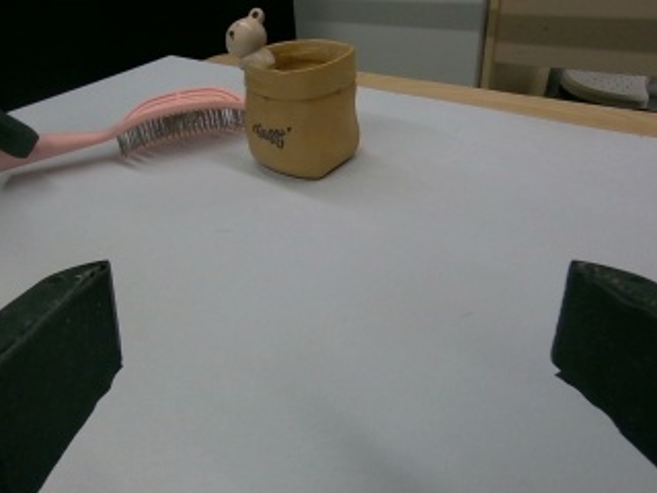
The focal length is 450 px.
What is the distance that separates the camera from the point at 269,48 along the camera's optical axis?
0.314 m

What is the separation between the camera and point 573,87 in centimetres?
168.0

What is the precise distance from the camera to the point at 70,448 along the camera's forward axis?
16.4cm

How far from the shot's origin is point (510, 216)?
0.262 meters

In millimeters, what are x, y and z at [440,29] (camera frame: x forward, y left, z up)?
(1380, -337, 659)

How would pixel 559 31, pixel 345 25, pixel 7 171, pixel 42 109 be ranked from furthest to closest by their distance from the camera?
pixel 345 25, pixel 559 31, pixel 42 109, pixel 7 171

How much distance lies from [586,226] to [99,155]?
15.02 inches

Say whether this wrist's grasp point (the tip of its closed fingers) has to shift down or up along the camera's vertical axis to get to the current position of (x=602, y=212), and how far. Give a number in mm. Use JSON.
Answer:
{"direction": "up", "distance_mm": 25}

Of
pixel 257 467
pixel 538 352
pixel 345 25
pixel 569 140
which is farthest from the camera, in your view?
pixel 345 25

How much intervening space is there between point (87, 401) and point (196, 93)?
0.358 metres

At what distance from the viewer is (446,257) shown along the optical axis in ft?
0.782

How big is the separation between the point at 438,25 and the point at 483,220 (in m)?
1.318

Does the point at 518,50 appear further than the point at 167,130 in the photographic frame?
Yes

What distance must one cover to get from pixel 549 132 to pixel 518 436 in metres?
0.258

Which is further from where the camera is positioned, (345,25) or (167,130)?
(345,25)

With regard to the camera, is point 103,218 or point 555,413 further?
point 103,218

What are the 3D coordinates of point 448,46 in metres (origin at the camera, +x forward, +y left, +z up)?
(1.389, -0.363, 0.612)

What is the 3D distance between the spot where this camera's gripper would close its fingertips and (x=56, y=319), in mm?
63

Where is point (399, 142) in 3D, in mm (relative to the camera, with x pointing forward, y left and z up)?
(353, -54, 81)

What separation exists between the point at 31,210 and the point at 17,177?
7.5cm

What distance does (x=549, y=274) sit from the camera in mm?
222

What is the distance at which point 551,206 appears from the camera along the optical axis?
267mm

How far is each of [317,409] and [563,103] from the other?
15.67 inches

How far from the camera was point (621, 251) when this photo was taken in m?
0.231

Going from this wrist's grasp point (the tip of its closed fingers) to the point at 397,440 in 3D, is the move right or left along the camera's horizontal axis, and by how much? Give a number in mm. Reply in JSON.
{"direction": "right", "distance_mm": 24}

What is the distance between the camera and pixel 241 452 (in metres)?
0.161

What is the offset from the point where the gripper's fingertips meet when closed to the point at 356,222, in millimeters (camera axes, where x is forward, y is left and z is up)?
(158, -16, 21)
